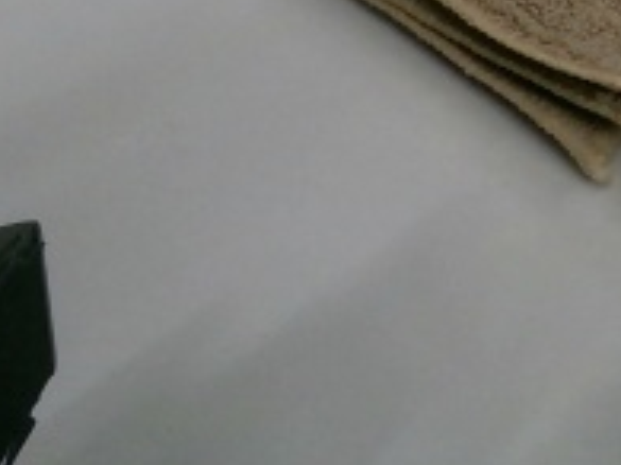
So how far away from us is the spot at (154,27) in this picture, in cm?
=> 17.1 cm
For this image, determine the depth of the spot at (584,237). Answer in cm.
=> 15.6 cm
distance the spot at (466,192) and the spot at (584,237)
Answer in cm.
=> 2.8 cm
